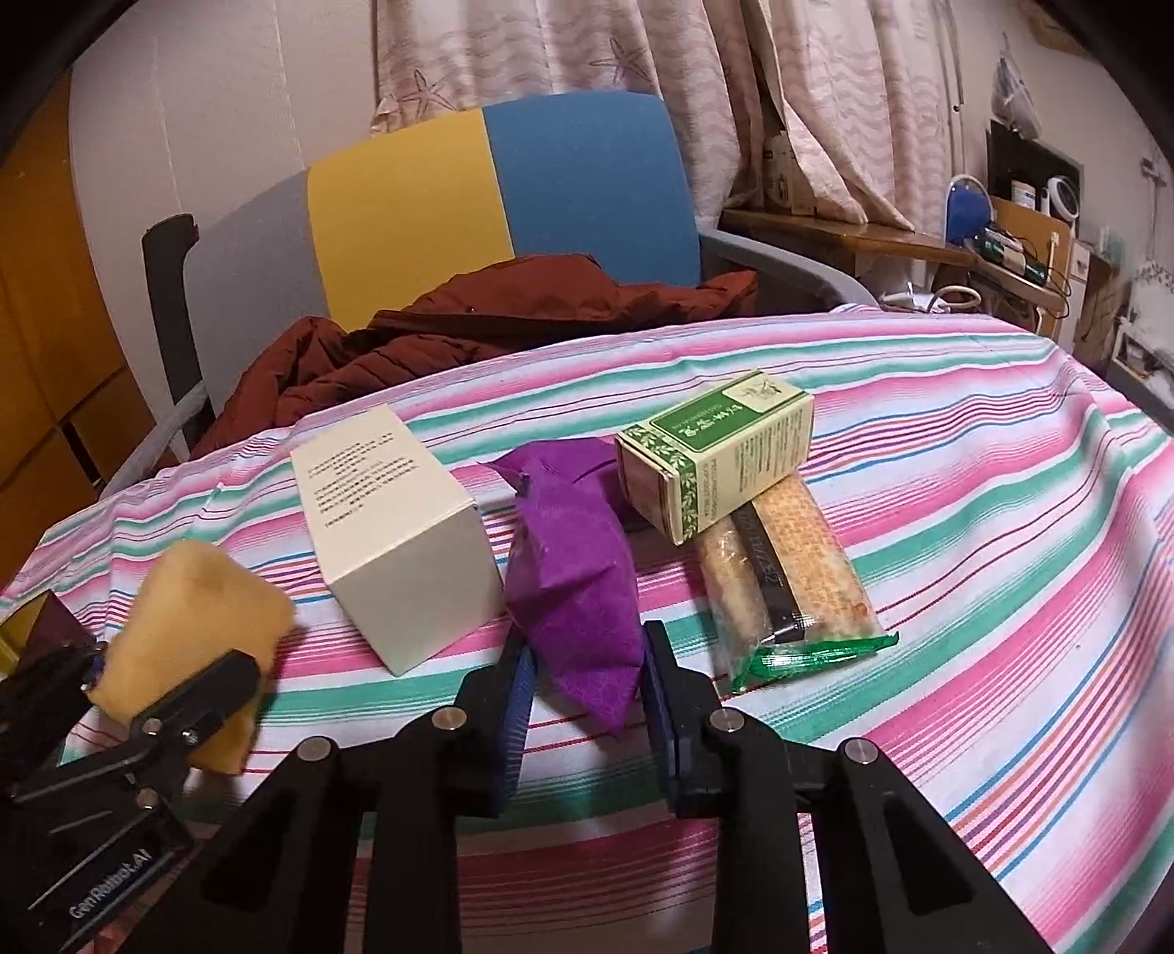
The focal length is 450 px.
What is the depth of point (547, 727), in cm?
12.4
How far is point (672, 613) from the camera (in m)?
0.150
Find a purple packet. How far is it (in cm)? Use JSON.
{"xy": [576, 580], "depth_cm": 9.7}
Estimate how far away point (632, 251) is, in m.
0.778
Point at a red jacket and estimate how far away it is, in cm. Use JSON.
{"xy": [455, 323], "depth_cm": 42.5}
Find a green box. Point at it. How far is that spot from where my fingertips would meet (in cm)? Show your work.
Where the fingertips would meet: at (587, 638), depth ≈ 12.9 cm
Green box: at (715, 455), depth ≈ 13.4 cm
Forward = object depth - fingertip depth = 13.4 - 12.9 = 0.5 cm
Right of the fingertips ≈ 3.9 cm
Down from the fingertips ≈ -5.5 cm
Total distance = √(forward² + right² + down²) = √(0.5² + 3.9² + (-5.5)²) = 6.8 cm
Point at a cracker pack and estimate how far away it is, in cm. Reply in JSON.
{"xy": [789, 587], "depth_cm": 12.8}
